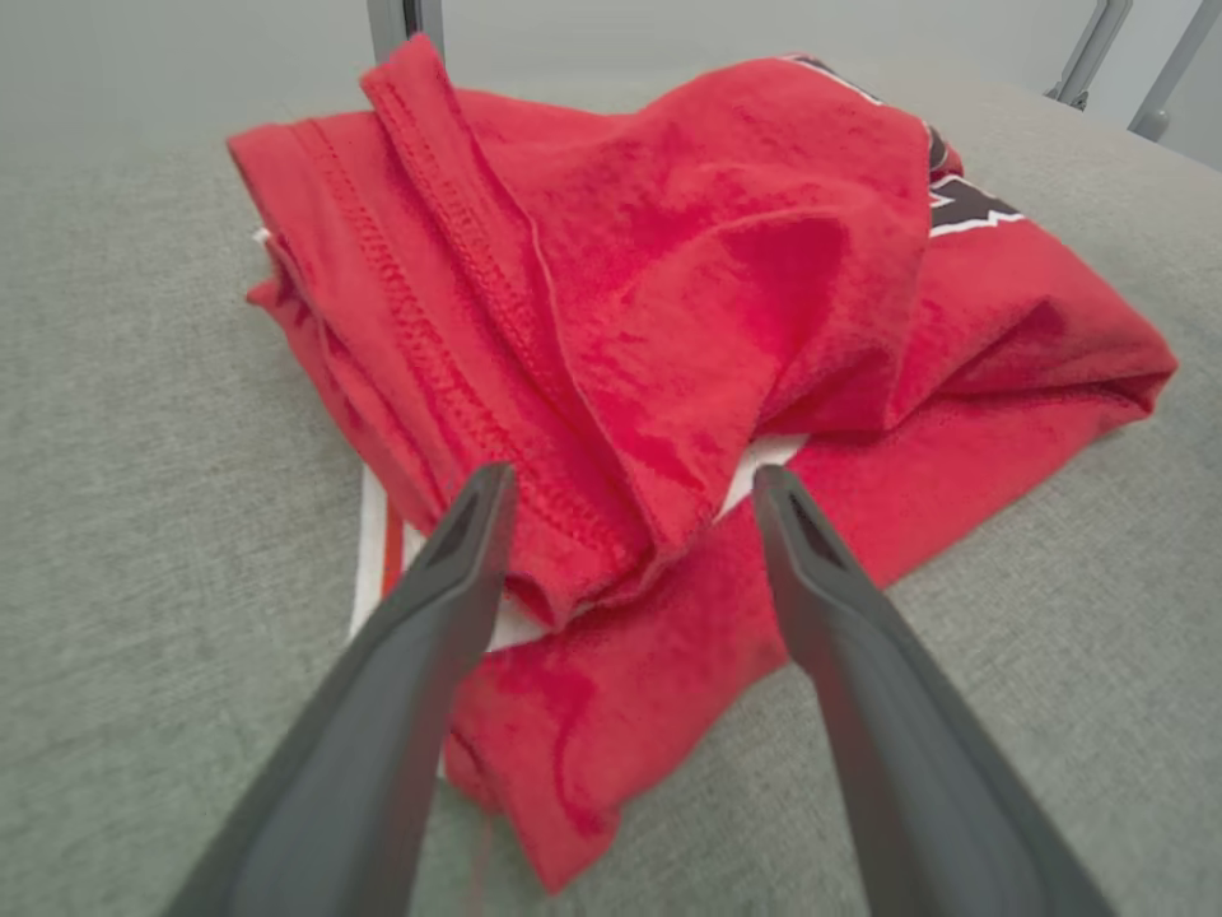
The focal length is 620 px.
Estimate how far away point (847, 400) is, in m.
0.139
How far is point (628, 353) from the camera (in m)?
0.128
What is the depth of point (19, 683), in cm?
10.1
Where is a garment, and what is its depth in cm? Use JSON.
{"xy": [681, 280], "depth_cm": 13.9}
